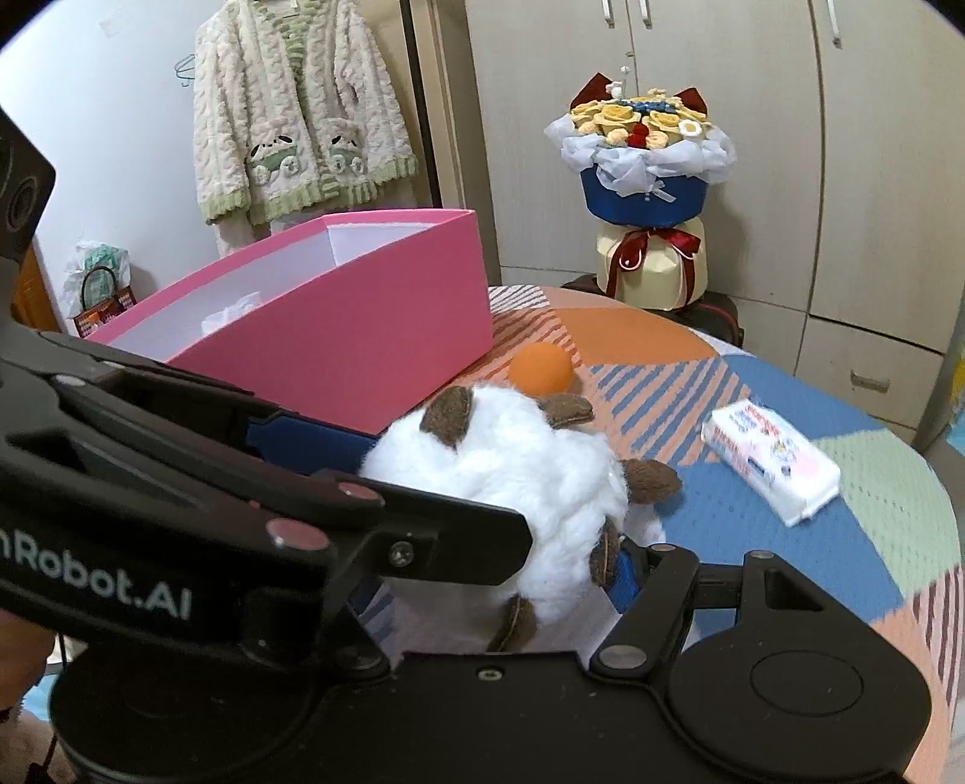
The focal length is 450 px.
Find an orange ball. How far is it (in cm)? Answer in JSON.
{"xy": [541, 368], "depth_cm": 27.1}
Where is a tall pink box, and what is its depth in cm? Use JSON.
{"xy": [373, 309], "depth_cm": 24.5}
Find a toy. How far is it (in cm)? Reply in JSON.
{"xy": [487, 445], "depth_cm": 10.7}
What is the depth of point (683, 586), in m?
0.08
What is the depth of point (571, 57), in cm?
63.9
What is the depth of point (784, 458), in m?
0.20
